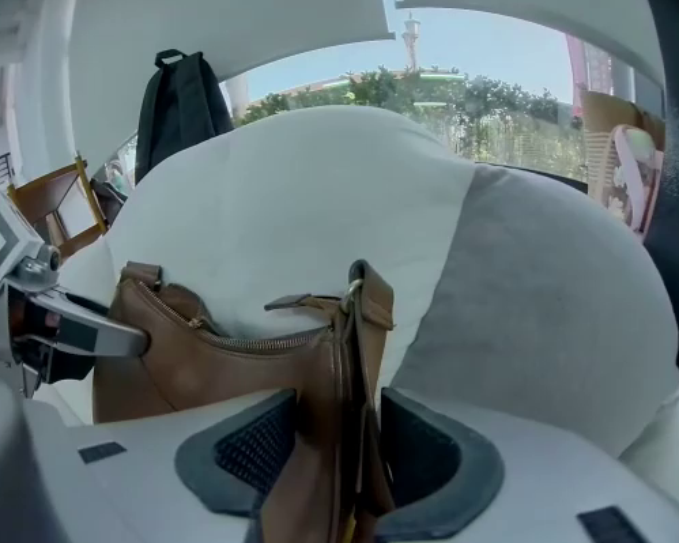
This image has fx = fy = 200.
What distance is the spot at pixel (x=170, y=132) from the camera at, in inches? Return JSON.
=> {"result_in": 15.4}
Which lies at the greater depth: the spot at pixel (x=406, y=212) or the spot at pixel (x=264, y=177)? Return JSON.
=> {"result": "spot at pixel (x=264, y=177)"}
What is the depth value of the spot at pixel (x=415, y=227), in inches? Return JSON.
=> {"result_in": 5.5}
